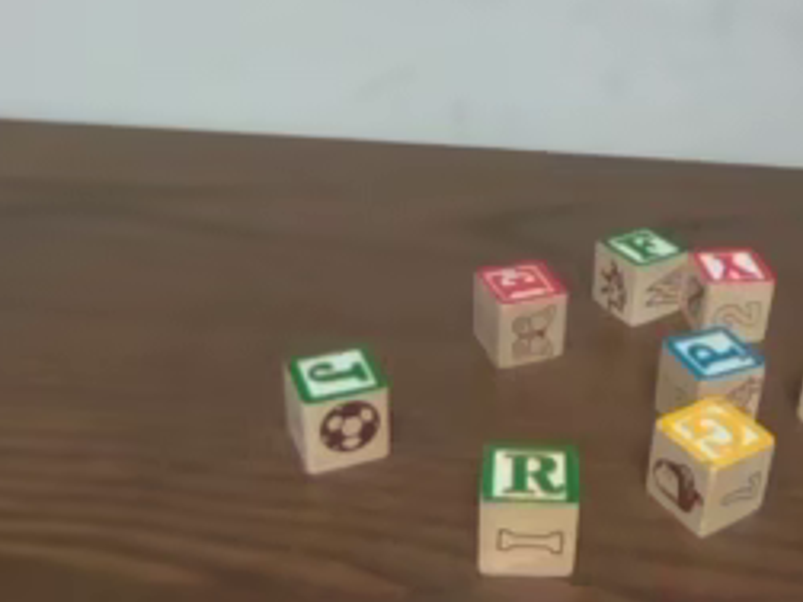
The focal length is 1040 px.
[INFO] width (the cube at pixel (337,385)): 3.4 cm
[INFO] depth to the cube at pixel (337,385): 35.6 cm
